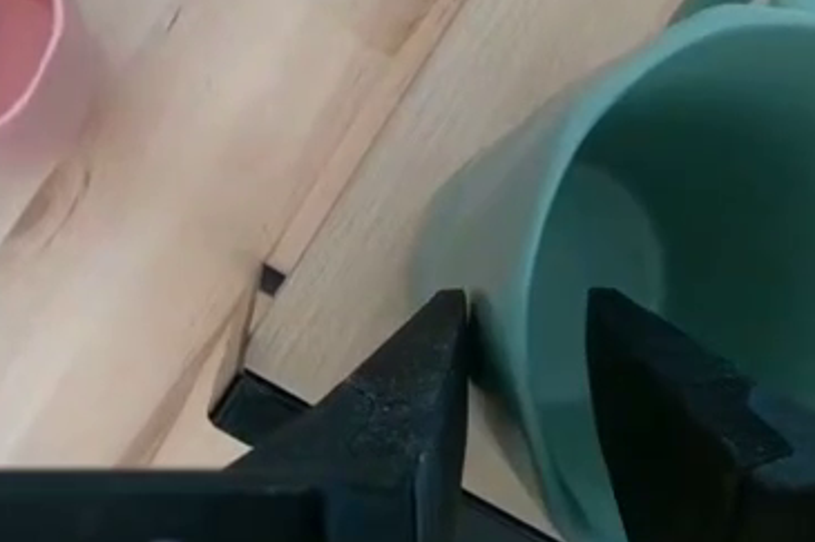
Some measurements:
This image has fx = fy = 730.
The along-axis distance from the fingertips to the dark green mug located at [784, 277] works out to 0.031 m.
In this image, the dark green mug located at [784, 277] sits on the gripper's right.
